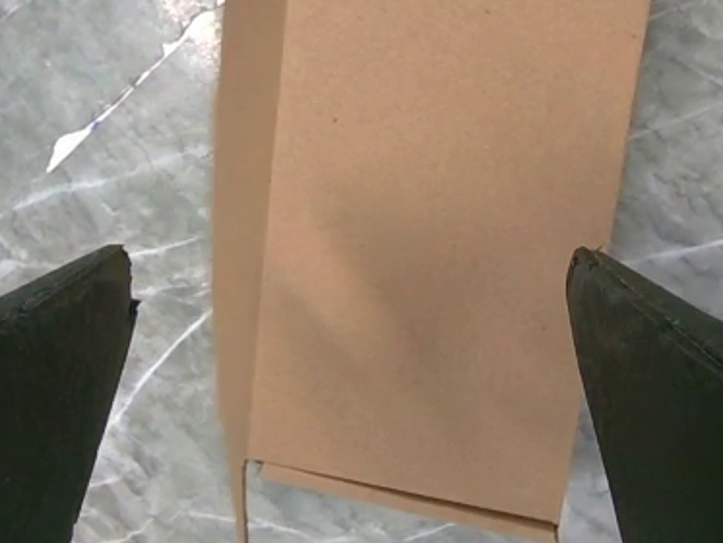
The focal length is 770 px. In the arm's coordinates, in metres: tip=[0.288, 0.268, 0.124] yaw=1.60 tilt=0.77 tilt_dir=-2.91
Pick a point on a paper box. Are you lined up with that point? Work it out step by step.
Paper box: at (440, 2)
Spot straight below the gripper: (392, 221)
Offset right in the image ≈ 0.012 m
Offset up in the image ≈ 0.055 m
Image right, in the arm's axes = (cos(yaw), sin(yaw)) = (cos(1.60), sin(1.60)) = (-0.029, 1.000)
Image up, in the arm's axes = (-sin(yaw), cos(yaw)) = (-1.000, -0.029)
Move = offset right * image right + offset up * image up = 0.012 * (-0.029, 1.000) + 0.055 * (-1.000, -0.029) = (-0.055, 0.010) m
New position = tip + move = (0.288, 0.268) + (-0.055, 0.010) = (0.233, 0.278) m
Length of the move = sqrt((-0.055)^2 + 0.010^2) = 0.056 m
Lined up (within 0.02 m)? 0.056 >= 0.02, so no
